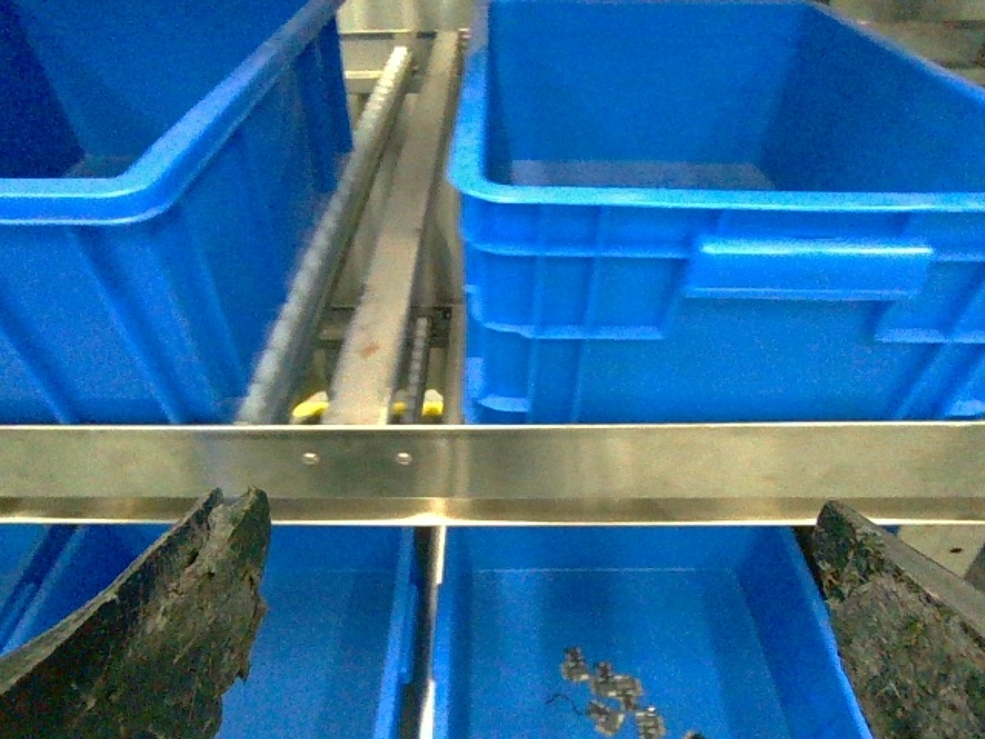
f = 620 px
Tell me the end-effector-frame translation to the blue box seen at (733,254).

10.2cm to the right; 2.2cm down; 19.6cm forward

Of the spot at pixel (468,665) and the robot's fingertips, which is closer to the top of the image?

the robot's fingertips

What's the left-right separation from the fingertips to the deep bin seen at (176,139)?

16.9cm to the left

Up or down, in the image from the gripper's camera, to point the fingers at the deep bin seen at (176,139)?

up

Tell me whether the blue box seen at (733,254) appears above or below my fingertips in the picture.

above

